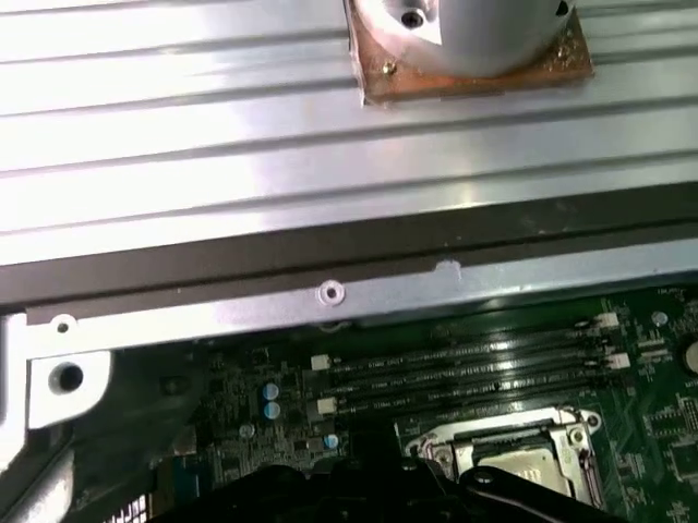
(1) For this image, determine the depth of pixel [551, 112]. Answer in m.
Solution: 0.290 m
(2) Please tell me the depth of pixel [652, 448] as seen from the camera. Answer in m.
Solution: 0.220 m
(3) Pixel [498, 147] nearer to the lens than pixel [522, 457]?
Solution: no
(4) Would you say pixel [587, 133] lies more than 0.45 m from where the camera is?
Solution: no
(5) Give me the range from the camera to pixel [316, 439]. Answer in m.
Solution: 0.214 m
